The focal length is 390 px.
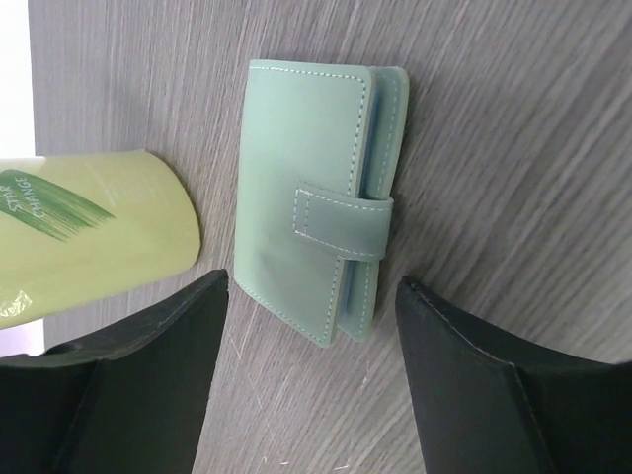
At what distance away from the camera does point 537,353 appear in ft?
0.247

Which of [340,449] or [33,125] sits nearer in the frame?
[340,449]

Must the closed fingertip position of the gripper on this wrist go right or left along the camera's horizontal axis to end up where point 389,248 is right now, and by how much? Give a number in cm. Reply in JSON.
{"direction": "right", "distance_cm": 3.1}

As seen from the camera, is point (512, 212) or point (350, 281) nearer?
point (512, 212)

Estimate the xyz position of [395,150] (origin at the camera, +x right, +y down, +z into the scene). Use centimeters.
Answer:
(2.6, -2.9, 13.1)

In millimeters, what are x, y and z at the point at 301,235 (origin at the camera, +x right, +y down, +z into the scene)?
(-6, 0, 149)

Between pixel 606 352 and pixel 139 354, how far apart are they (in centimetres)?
12.7

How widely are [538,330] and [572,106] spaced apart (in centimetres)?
6.9

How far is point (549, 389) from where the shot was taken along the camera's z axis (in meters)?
0.052

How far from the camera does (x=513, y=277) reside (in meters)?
0.126

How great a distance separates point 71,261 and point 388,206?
0.477ft

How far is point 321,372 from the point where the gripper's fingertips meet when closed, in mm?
67

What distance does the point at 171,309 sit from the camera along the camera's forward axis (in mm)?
103

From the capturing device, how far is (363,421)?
0.596 feet

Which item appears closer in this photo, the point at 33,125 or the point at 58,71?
the point at 58,71

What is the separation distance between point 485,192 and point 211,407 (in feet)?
0.774

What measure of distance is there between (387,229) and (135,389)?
90 millimetres

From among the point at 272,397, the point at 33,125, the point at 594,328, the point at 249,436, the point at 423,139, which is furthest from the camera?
the point at 33,125

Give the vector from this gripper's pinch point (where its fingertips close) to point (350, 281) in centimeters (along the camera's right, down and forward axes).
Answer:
(1.5, 0.0, 0.0)

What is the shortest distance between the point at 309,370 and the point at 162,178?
0.135 m

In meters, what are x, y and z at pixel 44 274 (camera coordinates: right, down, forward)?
(-0.120, 0.016, 0.169)

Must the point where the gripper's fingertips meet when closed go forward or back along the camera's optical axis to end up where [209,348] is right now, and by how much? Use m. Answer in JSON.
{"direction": "back", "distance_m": 0.025}

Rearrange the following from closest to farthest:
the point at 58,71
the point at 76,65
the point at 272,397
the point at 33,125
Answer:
the point at 272,397
the point at 76,65
the point at 58,71
the point at 33,125

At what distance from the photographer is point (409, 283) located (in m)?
0.132

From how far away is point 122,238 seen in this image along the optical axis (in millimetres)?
192

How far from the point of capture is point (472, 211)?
130 millimetres

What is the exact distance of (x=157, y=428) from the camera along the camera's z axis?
0.278ft
